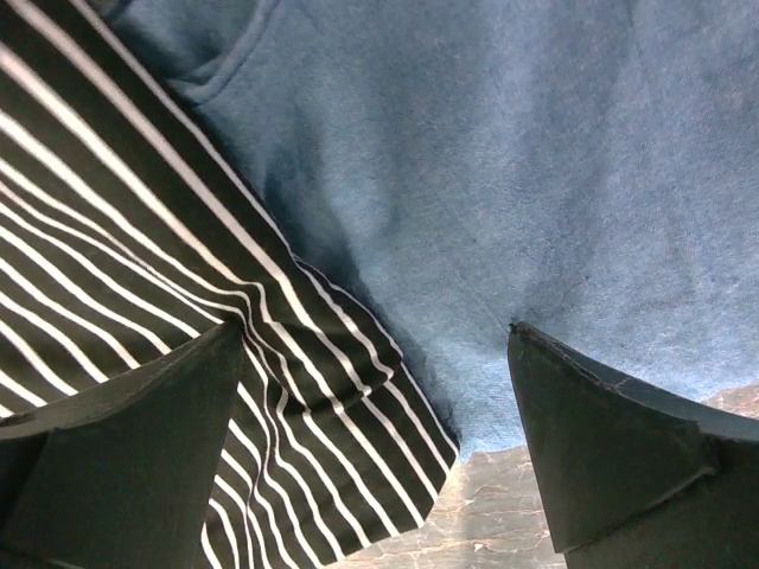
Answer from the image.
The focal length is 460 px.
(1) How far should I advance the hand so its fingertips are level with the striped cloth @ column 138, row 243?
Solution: 9 mm
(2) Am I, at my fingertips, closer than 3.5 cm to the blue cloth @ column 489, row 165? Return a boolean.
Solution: False
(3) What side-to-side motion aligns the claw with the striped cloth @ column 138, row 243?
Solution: Left 65 mm
